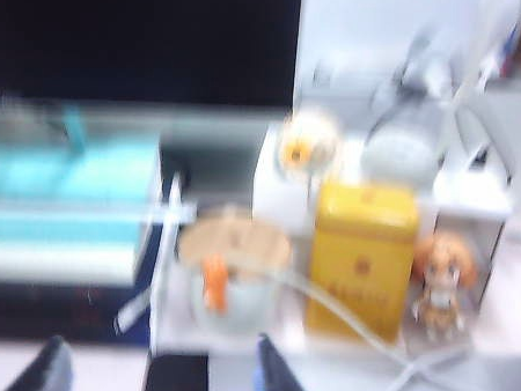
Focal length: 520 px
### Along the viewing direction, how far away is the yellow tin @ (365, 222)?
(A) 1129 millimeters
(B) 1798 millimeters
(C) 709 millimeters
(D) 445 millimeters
(D)

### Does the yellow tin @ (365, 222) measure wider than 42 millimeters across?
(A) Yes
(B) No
(A)

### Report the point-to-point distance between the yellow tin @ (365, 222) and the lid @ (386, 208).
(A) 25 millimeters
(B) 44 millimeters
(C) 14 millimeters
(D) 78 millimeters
(A)

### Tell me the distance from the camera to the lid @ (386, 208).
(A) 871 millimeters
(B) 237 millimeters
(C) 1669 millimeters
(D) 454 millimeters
(D)

